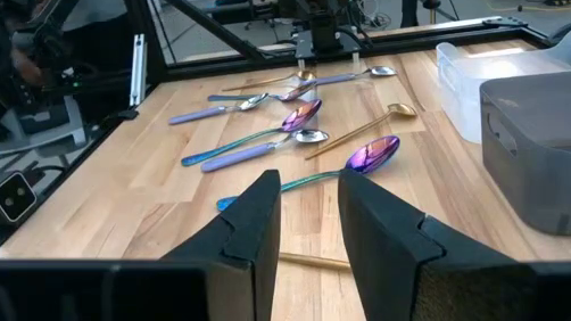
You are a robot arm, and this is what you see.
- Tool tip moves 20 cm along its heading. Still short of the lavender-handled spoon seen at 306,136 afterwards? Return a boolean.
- true
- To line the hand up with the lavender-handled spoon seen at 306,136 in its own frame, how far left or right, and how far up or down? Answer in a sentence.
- Move 2.3 cm right and 13.2 cm down.
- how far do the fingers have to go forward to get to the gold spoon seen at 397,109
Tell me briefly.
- 37.3 cm ahead.
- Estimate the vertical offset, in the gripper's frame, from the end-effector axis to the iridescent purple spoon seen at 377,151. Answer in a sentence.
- Move 11.4 cm down.
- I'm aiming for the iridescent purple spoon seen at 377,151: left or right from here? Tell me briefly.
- Should be right.
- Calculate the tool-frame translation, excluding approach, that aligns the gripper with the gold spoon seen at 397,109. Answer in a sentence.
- Shift 14.7 cm right and 10.8 cm down.
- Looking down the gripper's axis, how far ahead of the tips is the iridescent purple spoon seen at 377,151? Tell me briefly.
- Close to 25.8 cm.
